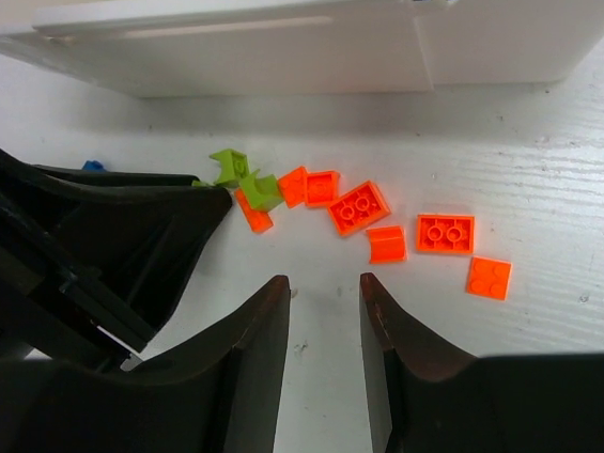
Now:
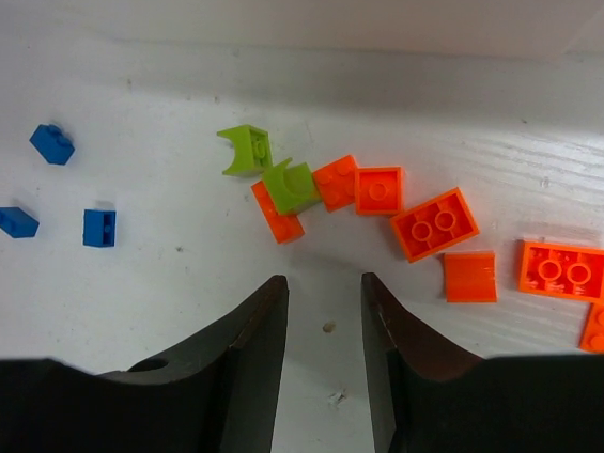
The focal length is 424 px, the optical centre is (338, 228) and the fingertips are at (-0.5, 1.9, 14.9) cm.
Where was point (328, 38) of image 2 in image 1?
[282, 88]
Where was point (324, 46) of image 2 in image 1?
[282, 93]
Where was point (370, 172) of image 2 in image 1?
[314, 176]
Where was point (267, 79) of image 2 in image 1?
[245, 118]
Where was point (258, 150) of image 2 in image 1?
[238, 166]
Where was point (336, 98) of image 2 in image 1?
[291, 128]
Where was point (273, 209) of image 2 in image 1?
[249, 208]
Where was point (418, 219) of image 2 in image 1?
[345, 204]
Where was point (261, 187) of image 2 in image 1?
[240, 192]
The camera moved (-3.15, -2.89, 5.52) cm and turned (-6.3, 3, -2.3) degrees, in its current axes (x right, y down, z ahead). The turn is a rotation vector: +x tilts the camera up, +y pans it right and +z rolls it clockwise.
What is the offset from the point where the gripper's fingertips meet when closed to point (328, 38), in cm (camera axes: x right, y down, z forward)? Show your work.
In image 1: (282, 88)
Lens distortion: small
With the camera's turn undone = (282, 88) rotated by (6.3, -3, 2.3) degrees = (263, 30)
Disparity in x = 263 − 328 = -65 px
Pixels from centre = 263 − 338 = -75 px
Depth = (focal length × move right − pixels from centre × move ahead) ÷ disparity = (424 × (-3.15) − (-75) × 5.52) ÷ (-65) = (-1335.6 − (-414)) ÷ (-65) = -921.6 ÷ (-65) = 14.2 cm
Right of the camera = (x − centre x) × depth ÷ focal length = (328 − 338) × 14.2 ÷ 424 = -0.3 cm
Down from the camera = (y − centre y) × depth ÷ focal length = (38 − 228) × 14.2 ÷ 424 = -6.4 cm
From the fingertips = (right, down, depth) − fingertips = (-0.3, -6.4, 14.2) − (-0.5, 1.9, 14.9) = (0.2, -8.3, -0.7) cm
Between the fingers? no
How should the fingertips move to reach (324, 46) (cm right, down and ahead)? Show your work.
In image 1: (282, 93)
Lens distortion: small
With the camera's turn undone = (282, 93) rotated by (6.3, -3, 2.3) degrees = (263, 35)
Disparity in x = 263 − 324 = -61 px
Pixels from centre = 263 − 338 = -75 px
Depth = (focal length × move right − pixels from centre × move ahead) ÷ disparity = (424 × (-3.15) − (-75) × 5.52) ÷ (-61) = (-1335.6 − (-414)) ÷ (-61) = -921.6 ÷ (-61) = 15.1 cm
Right of the camera = (x − centre x) × depth ÷ focal length = (324 − 338) × 15.1 ÷ 424 = -0.5 cm
Down from the camera = (y − centre y) × depth ÷ focal length = (46 − 228) × 15.1 ÷ 424 = -6.5 cm
From the fingertips = (right, down, depth) − fingertips = (-0.5, -6.5, 15.1) − (-0.5, 1.9, 14.9) = (0.0, -8.4, 0.2) cm
Between the fingers? no
